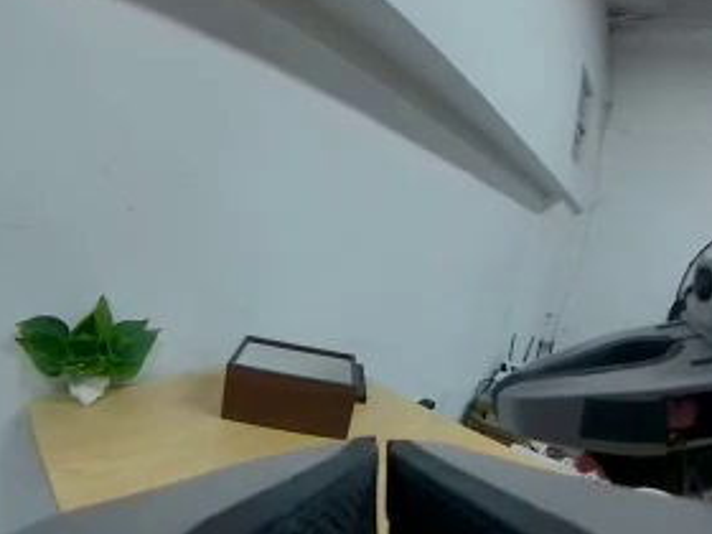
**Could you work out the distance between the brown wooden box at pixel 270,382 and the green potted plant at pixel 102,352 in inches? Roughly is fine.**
10 in

